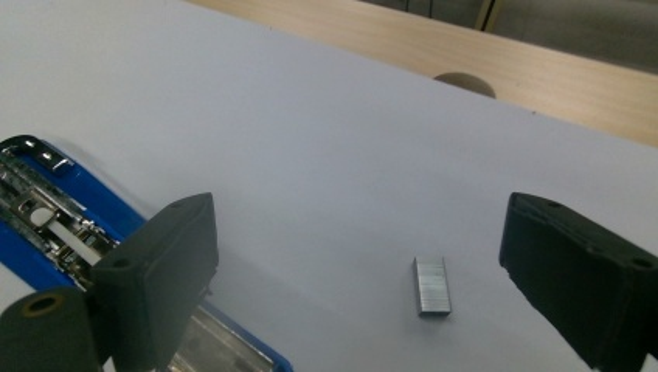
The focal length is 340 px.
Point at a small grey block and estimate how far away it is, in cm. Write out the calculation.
Pixel: (432, 298)
Edge pixels: (429, 258), (434, 313)
Size in the image = √((434 - 429)² + (313 - 258)²) = 55 px
Physical size ≈ 2.4 cm
Distance from the camera = focal length × physical size / size in the image = 340 × 2.4 / 55 = 14.8 cm
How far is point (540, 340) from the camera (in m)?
0.136
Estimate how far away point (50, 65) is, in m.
0.255
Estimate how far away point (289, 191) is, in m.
0.182
